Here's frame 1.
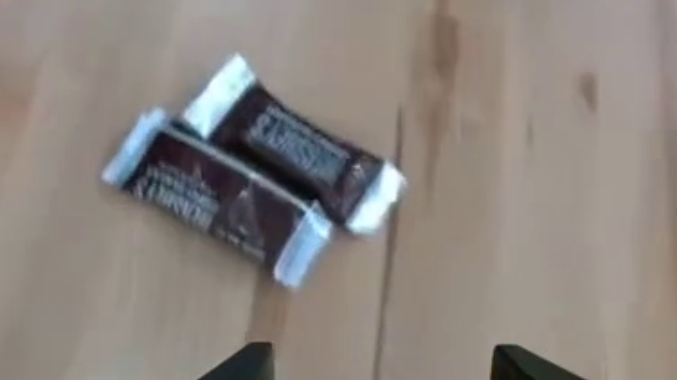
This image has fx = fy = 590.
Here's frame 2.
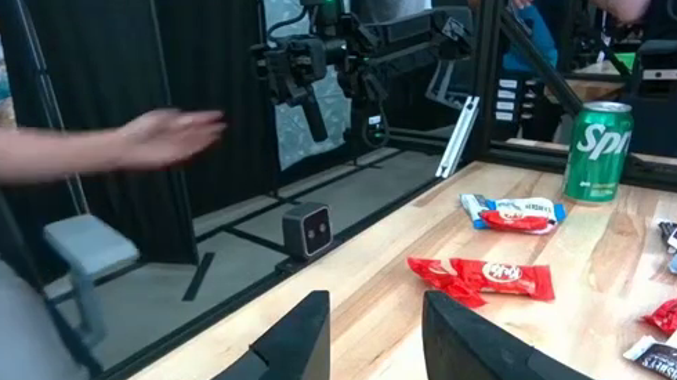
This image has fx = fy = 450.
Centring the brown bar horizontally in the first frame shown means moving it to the right.
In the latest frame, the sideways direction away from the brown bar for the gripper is left.
